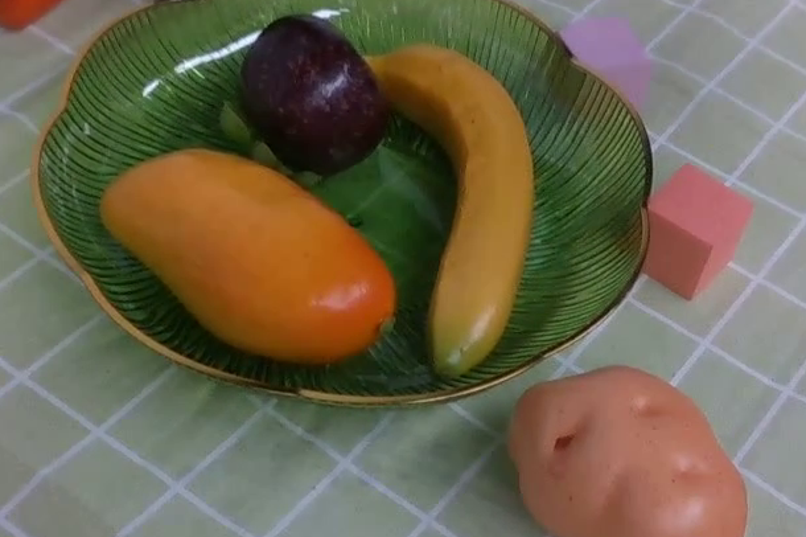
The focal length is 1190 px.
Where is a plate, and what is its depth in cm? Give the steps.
Location: (153, 77)
Opposite edges: (42, 131), (646, 239)
Apparent size = √((646 − 42)² + (239 − 131)²) = 614 px
Actual size ≈ 24.7 cm
Distance = focal length × actual size ÷ apparent size = 1190 × 24.7 ÷ 614 = 47.9 cm
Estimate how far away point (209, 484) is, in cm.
44.2
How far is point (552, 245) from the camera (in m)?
0.519
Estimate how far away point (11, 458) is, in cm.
44.0
